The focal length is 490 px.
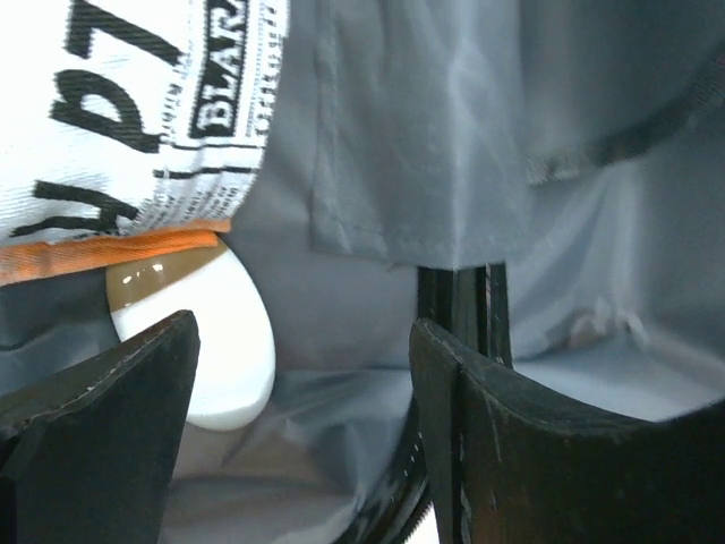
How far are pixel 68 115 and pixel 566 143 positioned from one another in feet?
0.523

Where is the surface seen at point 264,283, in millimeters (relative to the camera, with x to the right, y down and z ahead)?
(-44, 5, 215)

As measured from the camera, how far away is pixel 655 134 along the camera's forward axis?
158 mm

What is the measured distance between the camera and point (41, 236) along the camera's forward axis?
0.104 m

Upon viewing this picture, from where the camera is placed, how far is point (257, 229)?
208 millimetres

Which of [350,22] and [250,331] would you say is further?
[250,331]

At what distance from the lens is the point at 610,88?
0.161 metres

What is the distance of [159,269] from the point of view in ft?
0.609

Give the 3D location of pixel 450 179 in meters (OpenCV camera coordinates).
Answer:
(0.029, -0.031, 0.166)

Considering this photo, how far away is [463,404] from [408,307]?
95 millimetres

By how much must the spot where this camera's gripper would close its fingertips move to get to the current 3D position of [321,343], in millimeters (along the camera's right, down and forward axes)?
(0, 14, 64)

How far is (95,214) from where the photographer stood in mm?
107

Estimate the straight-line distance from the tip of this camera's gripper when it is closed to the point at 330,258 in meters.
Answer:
0.055

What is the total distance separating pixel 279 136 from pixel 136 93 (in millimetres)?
101

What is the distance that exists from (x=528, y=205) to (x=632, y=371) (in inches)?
3.89

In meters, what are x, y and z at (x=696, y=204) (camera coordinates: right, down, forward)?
(0.147, -0.030, 0.227)

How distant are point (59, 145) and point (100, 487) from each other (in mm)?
65

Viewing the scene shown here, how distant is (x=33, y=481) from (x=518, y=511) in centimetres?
6.8

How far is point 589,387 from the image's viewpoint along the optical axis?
222mm

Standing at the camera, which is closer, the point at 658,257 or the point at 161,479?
the point at 161,479

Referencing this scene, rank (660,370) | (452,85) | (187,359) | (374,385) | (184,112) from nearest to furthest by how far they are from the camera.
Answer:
(184,112) < (187,359) < (452,85) < (374,385) < (660,370)

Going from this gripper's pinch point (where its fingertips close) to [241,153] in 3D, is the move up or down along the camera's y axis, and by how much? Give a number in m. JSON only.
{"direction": "up", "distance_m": 0.050}

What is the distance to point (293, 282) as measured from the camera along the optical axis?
0.209 meters

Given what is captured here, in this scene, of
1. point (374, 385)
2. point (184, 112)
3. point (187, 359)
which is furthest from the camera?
point (374, 385)

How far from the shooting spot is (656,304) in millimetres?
239

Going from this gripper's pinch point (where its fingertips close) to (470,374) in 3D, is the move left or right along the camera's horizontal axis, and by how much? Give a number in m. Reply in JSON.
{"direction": "right", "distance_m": 0.040}

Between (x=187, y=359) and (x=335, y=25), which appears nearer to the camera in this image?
(x=187, y=359)
